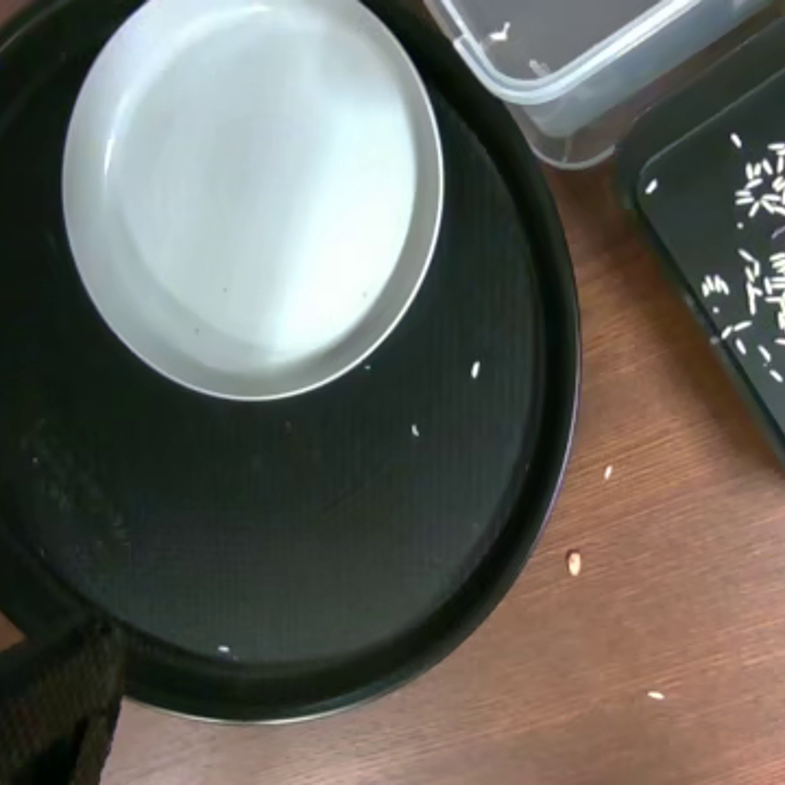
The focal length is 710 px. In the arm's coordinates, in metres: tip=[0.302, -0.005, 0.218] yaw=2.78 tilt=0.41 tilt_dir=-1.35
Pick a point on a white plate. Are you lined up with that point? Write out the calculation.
White plate: at (254, 151)
Going straight down, the gripper lands at: (570, 430)
Error right in the image ≈ -0.148 m
Error up in the image ≈ 0.123 m
Image right, in the arm's axes = (cos(yaw), sin(yaw)) = (cos(2.78), sin(2.78)) = (-0.935, 0.354)
Image up, in the arm's axes = (-sin(yaw), cos(yaw)) = (-0.354, -0.935)
Move = error right × image right + error up × image up = -0.148 × (-0.935, 0.354) + 0.123 × (-0.354, -0.935) = (0.095, -0.167) m
Target = tip + move = (0.302, -0.005) + (0.095, -0.167) = (0.397, -0.172) m
Distance to move = √(0.095² + (-0.167)²) = 0.192 m
Lined up (within 0.02 m)? 0.192 ≥ 0.02, so no
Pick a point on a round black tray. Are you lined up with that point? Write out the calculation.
Round black tray: at (293, 535)
Going straight down, the gripper lands at: (570, 430)
Error right in the image ≈ -0.133 m
Error up in the image ≈ -0.060 m
Image right, in the arm's axes = (cos(yaw), sin(yaw)) = (cos(2.78), sin(2.78)) = (-0.935, 0.354)
Image up, in the arm's axes = (-sin(yaw), cos(yaw)) = (-0.354, -0.935)
Move = error right × image right + error up × image up = -0.133 × (-0.935, 0.354) + (-0.060) × (-0.354, -0.935) = (0.146, 0.009) m
Target = tip + move = (0.302, -0.005) + (0.146, 0.009) = (0.448, 0.004) m
Distance to move = √(0.146² + 0.009²) = 0.146 m
Lined up (within 0.02 m)? 0.146 ≥ 0.02, so no
